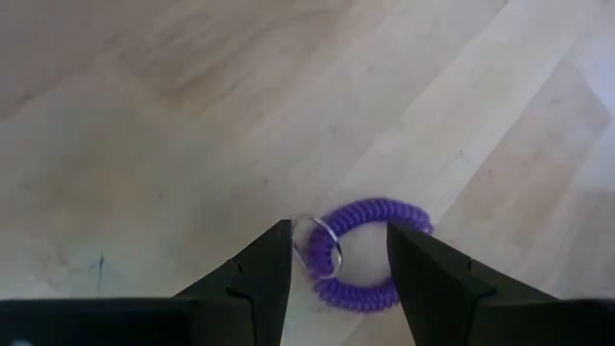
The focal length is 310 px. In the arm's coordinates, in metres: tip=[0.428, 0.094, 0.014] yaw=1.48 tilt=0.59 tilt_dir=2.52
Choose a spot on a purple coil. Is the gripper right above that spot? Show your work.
Purple coil: pixel (370, 254)
Spot straight below the gripper: (323, 229)
Error right in the image ≈ 0.021 m
Error up in the image ≈ -0.011 m
Image right, in the arm's axes = (cos(yaw), sin(yaw)) = (cos(1.48), sin(1.48)) = (0.091, 0.996)
Image up, in the arm's axes = (-sin(yaw), cos(yaw)) = (-0.996, 0.091)
Move = error right · image right + error up · image up = 0.021 · (0.091, 0.996) + (-0.011) · (-0.996, 0.091) = (0.013, 0.020) m
Target = tip + move = (0.428, 0.094) + (0.013, 0.020) = (0.441, 0.114) m
Length of the move = √(0.013² + 0.020²) = 0.024 m
Lined up (within 0.02 m)? 0.024 ≥ 0.02, so no
